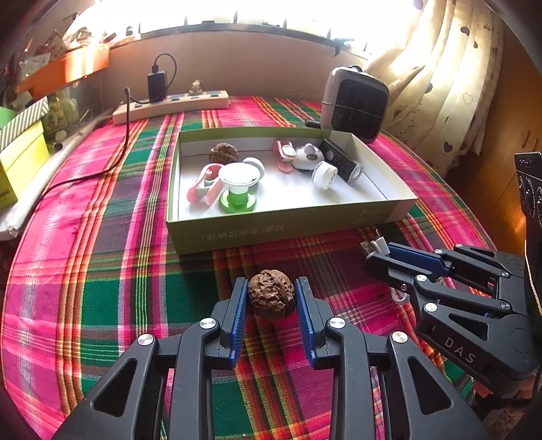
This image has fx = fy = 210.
the plaid cloth at pixel (101, 271) camera depth = 0.12 m
point (353, 251) camera depth = 0.17 m
point (197, 201) camera depth = 0.18 m
point (425, 263) camera depth = 0.12 m
point (429, 122) camera depth = 0.54 m
